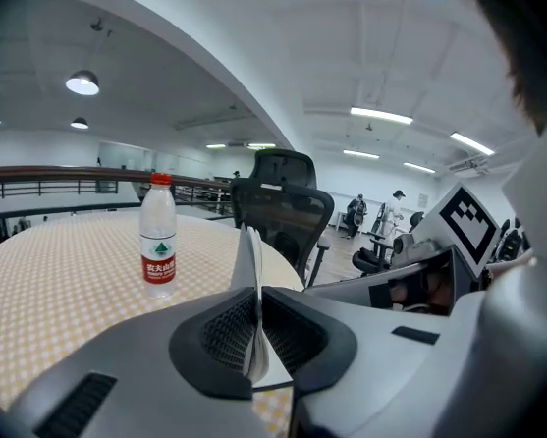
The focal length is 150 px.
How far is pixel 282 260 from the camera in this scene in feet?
1.653

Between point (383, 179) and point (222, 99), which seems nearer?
point (222, 99)

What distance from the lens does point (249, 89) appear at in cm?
139.8

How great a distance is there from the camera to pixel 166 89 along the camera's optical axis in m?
2.208

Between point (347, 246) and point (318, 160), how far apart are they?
3345 millimetres

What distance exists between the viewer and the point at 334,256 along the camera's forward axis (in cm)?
272.1

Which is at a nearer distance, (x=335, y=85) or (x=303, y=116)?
(x=335, y=85)

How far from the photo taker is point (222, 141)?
522.3 centimetres

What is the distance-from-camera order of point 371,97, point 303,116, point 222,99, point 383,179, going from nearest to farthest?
point 371,97 < point 222,99 < point 303,116 < point 383,179

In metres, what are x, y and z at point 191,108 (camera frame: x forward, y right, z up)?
(3.146, -2.211, 3.101)

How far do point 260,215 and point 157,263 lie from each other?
55.0cm

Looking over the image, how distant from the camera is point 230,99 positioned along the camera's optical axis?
2.842m

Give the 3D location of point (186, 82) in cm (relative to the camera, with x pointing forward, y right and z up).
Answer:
(211.9, -179.4, 292.4)

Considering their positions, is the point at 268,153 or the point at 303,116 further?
the point at 303,116

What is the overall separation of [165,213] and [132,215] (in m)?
0.639

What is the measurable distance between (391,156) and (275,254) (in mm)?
6043

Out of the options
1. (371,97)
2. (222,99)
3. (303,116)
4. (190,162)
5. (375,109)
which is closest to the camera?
(375,109)

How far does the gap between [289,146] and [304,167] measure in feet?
9.742

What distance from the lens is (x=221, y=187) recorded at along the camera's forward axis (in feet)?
4.644

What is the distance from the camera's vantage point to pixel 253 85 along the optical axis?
4.692 ft

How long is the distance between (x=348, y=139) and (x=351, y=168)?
1014 mm

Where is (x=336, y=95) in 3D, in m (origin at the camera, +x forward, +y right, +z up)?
(2.673, 1.502, 2.772)

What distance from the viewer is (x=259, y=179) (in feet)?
2.071
